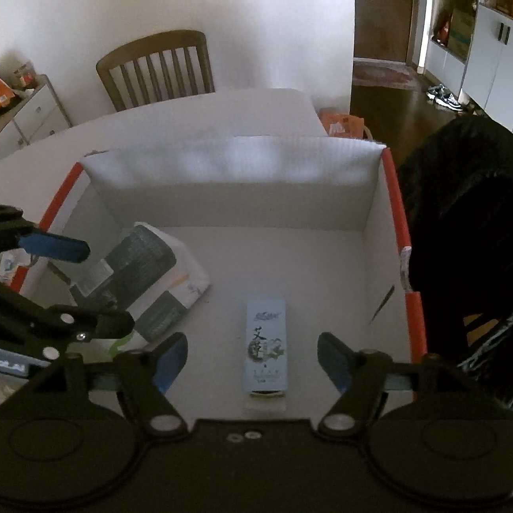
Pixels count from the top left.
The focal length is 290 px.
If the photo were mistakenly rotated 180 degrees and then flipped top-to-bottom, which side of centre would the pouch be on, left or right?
Right
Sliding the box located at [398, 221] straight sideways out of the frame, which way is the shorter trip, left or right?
Right
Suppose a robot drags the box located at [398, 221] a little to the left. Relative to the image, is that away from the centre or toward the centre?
Toward the centre
